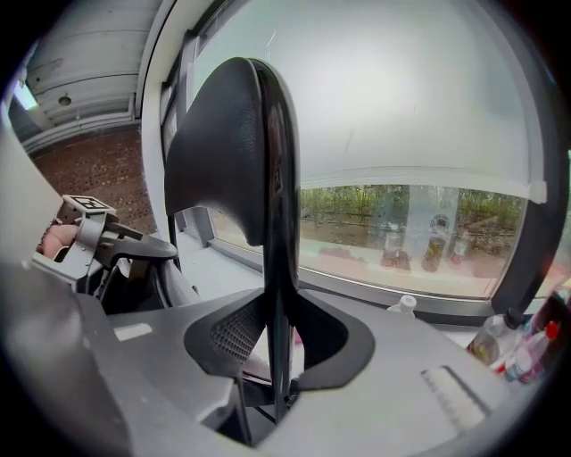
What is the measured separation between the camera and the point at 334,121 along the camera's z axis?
0.302 meters

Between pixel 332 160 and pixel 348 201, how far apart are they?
0.517 ft

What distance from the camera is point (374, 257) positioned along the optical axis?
0.463 meters

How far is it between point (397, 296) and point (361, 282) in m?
0.129

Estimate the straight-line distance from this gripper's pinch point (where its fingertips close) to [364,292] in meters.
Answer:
0.414

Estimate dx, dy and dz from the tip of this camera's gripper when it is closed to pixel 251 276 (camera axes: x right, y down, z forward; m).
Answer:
(-0.151, 0.194, 0.512)

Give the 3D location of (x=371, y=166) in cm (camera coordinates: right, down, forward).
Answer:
(22.5, -15.1, 29.6)

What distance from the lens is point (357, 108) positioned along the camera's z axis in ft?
0.833

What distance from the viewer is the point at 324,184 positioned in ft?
1.282

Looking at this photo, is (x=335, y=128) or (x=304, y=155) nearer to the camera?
(x=335, y=128)

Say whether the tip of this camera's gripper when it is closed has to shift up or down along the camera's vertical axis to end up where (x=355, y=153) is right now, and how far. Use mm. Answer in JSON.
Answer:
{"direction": "up", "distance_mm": 240}

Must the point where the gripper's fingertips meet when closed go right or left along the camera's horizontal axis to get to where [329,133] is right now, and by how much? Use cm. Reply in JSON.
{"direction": "right", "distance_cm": 13.4}

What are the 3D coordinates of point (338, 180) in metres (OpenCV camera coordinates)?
(0.157, -0.128, 0.362)

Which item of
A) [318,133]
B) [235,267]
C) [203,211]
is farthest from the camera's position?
[203,211]

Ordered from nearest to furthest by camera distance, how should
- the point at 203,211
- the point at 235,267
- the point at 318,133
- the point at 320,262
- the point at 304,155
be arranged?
1. the point at 318,133
2. the point at 304,155
3. the point at 320,262
4. the point at 235,267
5. the point at 203,211

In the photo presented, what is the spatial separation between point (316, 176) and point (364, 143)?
0.541 feet

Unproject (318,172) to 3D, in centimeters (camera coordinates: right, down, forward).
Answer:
(10.3, -15.9, 38.8)

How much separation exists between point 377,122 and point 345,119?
8.3cm

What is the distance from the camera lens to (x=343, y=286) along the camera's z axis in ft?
1.379

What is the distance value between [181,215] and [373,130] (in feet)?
6.419

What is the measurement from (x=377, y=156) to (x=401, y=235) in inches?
11.38

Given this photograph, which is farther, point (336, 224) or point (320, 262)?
point (320, 262)

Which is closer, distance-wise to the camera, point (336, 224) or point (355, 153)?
point (355, 153)

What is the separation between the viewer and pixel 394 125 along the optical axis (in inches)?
8.73

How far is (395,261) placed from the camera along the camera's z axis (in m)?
0.409

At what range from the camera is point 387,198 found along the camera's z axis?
35.8 centimetres

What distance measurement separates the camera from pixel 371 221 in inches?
16.65
